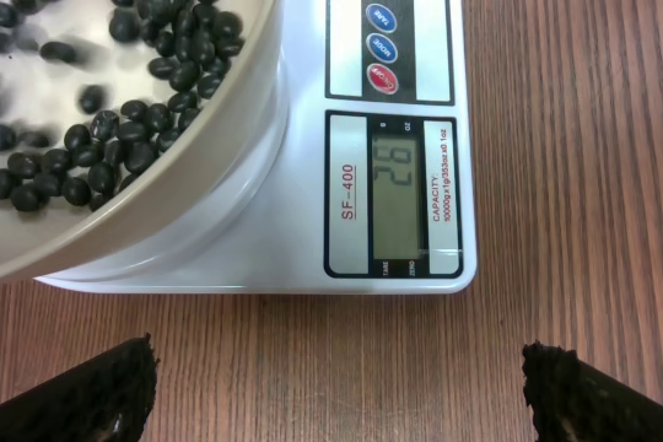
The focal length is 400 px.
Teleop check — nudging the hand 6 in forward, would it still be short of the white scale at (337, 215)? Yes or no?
No
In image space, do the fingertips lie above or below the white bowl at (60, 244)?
Below
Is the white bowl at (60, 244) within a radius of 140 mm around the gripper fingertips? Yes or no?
Yes
